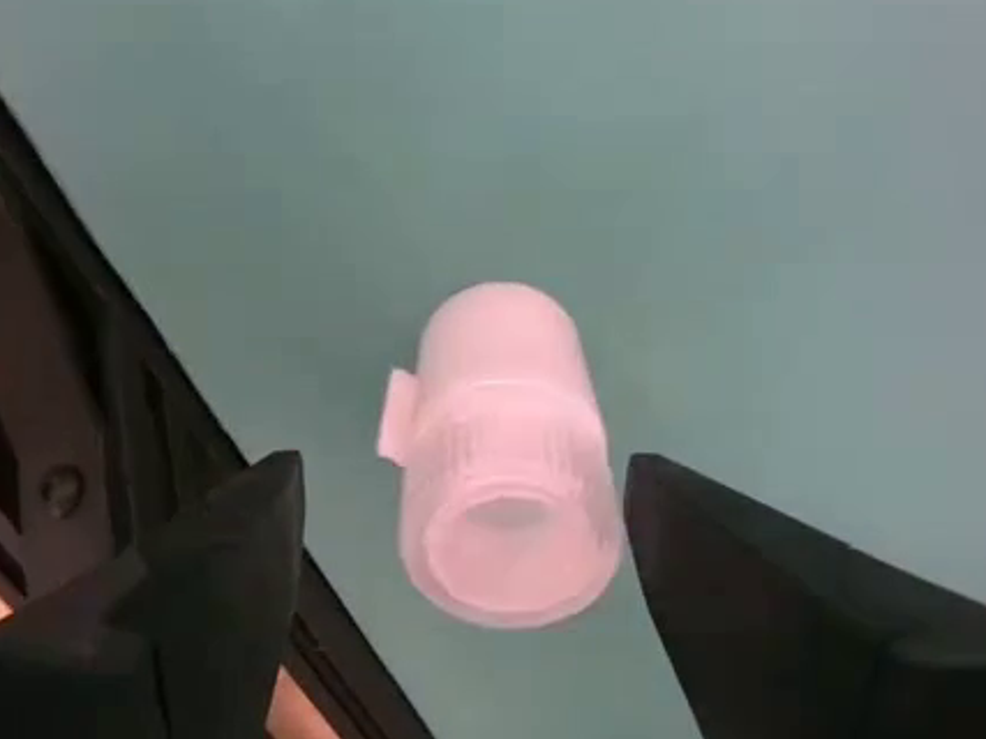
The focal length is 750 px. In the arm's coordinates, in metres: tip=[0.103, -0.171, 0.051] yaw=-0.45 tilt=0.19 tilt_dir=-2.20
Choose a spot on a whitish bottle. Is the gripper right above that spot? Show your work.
Whitish bottle: pixel (506, 456)
Going straight down, the gripper lands at: (468, 484)
Gap right in the image ≈ 0.005 m
Gap up in the image ≈ 0.008 m
Image right, in the arm's axes = (cos(yaw), sin(yaw)) = (cos(-0.45), sin(-0.45)) = (0.900, -0.435)
Image up, in the arm's axes = (-sin(yaw), cos(yaw)) = (0.435, 0.900)
Move = gap right × image right + gap up × image up = 0.005 × (0.900, -0.435) + 0.008 × (0.435, 0.900) = (0.008, 0.005) m
Target = tip + move = (0.103, -0.171) + (0.008, 0.005) = (0.111, -0.166) m
Length of the move = √(0.008² + 0.005²) = 0.009 m
Lined up (within 0.02 m)? 0.009 < 0.02, so yes
